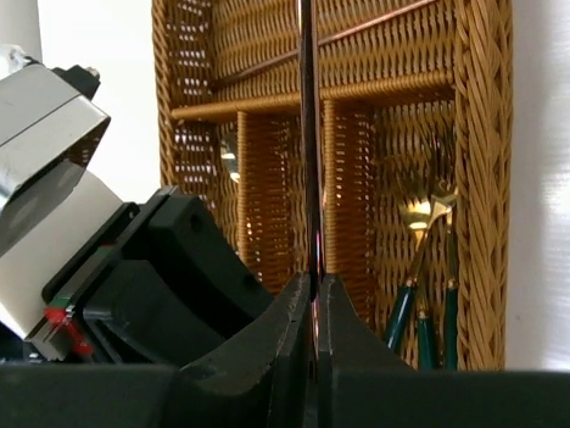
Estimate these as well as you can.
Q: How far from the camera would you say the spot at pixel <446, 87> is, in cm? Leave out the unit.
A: 25.7
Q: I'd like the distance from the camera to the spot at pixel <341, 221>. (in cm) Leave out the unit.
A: 31.7
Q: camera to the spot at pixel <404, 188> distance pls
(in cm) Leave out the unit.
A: 32.2
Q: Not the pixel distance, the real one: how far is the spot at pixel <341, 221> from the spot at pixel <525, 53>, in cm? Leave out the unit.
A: 15.2
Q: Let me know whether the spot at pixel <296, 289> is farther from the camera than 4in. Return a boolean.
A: true
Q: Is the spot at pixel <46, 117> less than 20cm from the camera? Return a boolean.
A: true
